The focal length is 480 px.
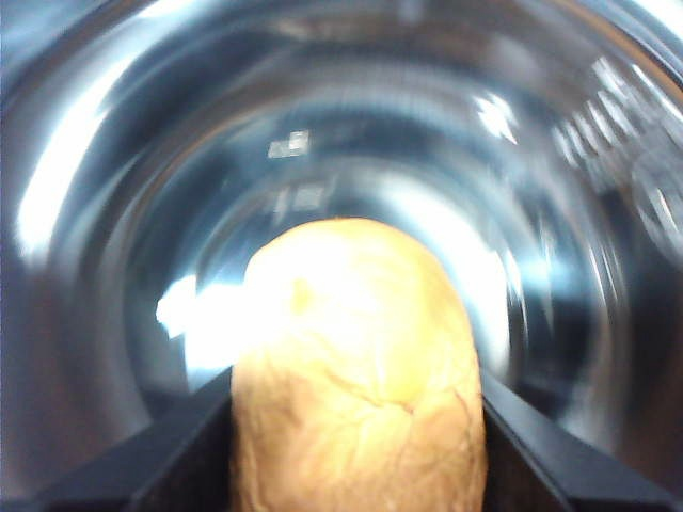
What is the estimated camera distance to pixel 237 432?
0.091 meters

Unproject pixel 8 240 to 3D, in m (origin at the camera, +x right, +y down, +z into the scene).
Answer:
(-0.095, -0.004, 0.134)

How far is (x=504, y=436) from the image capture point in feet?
0.283

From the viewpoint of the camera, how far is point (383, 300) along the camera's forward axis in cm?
9.1

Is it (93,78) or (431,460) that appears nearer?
(431,460)

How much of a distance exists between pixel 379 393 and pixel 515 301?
0.126 m

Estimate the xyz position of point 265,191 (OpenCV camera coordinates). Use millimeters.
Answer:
(-33, -25, 188)

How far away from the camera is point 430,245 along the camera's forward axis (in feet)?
0.640

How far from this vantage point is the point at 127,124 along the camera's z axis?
0.144 m

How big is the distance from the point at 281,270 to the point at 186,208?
95mm

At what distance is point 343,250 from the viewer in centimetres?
9.5

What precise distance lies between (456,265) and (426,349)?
109 millimetres

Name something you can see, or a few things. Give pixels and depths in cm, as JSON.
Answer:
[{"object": "potato", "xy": [358, 373], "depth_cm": 8.3}]

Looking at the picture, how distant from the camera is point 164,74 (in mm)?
141

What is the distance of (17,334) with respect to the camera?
141 millimetres

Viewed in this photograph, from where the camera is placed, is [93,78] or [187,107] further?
[187,107]

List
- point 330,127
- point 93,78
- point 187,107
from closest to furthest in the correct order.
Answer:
point 93,78
point 187,107
point 330,127

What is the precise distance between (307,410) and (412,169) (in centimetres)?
12.5
